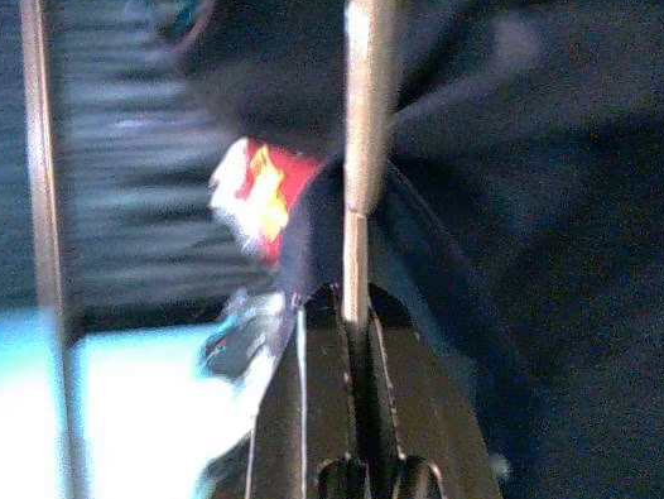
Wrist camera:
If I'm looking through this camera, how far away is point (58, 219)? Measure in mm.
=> It's roughly 353 millimetres from the lens.
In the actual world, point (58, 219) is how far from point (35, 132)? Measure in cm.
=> ~6.2 centimetres
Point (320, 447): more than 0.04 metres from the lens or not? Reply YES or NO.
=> YES.
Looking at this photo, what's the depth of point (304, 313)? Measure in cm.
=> 8.6 centimetres or so.
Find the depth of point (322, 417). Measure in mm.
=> 69 millimetres, roughly.
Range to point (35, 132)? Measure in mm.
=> Looks like 332 millimetres.
